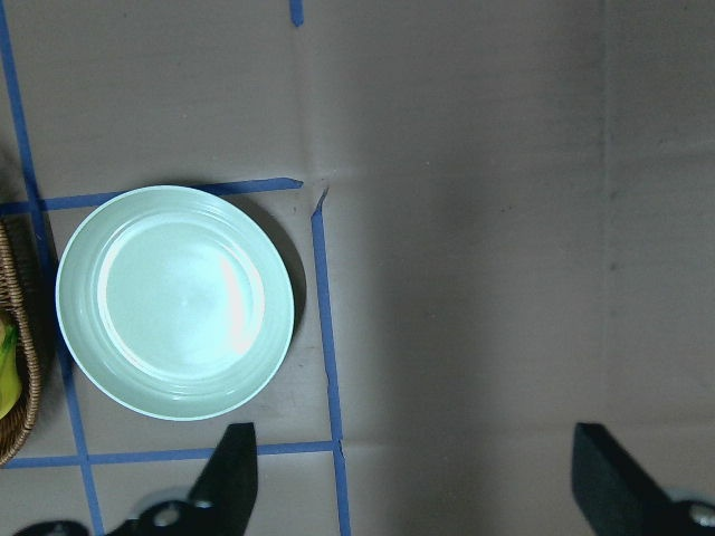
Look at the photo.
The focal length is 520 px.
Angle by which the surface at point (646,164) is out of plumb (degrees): 90
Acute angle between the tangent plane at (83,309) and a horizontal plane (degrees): 36
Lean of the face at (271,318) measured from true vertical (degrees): 67
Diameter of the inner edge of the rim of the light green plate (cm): 18.7
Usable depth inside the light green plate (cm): 1.9
